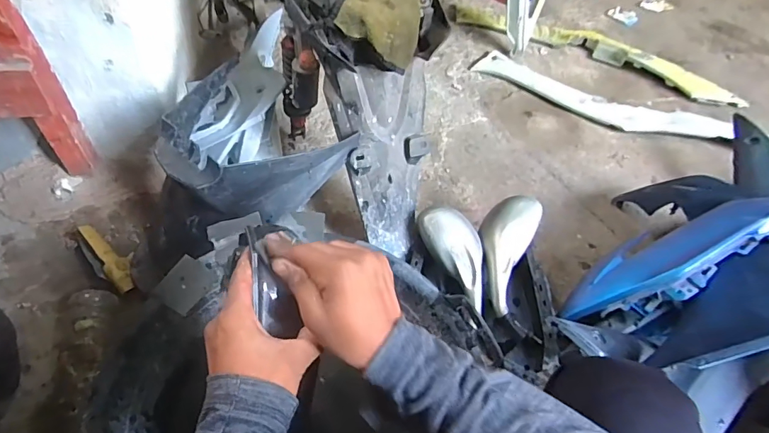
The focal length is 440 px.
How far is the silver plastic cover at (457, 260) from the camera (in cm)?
83.4
